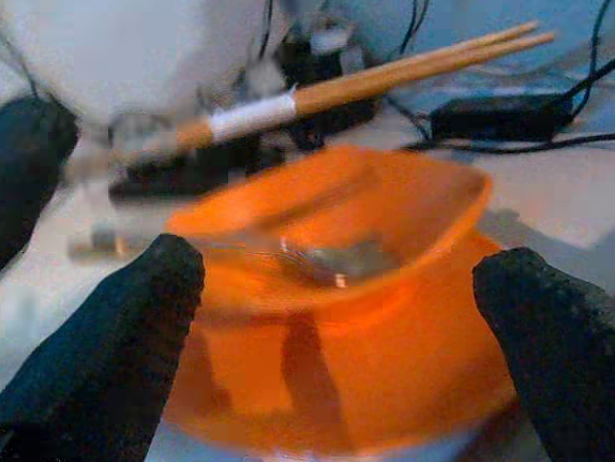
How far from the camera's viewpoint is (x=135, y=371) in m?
0.07

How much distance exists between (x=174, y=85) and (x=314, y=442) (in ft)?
2.06

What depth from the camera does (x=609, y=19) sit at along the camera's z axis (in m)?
0.35

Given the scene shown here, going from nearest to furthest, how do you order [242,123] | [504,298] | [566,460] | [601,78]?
[566,460] → [504,298] → [242,123] → [601,78]

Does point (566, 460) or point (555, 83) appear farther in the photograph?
point (555, 83)

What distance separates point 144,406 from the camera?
7.0cm

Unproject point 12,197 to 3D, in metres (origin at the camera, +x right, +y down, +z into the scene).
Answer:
(-0.072, -0.008, 0.105)

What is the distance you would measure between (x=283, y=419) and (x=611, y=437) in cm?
15.3

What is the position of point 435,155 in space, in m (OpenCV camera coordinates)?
(0.134, -0.079, 0.445)

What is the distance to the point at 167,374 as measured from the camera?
3.12 inches

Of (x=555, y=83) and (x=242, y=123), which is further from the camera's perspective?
(x=555, y=83)

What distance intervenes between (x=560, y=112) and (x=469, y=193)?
23.9 cm

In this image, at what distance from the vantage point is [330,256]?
0.889 feet

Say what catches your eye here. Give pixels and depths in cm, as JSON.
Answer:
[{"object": "metal spoon", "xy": [330, 262], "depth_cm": 26.7}]

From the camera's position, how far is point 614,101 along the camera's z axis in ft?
1.24

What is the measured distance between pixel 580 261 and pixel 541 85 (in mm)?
244

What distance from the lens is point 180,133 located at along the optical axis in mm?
137

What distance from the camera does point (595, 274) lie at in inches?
9.63
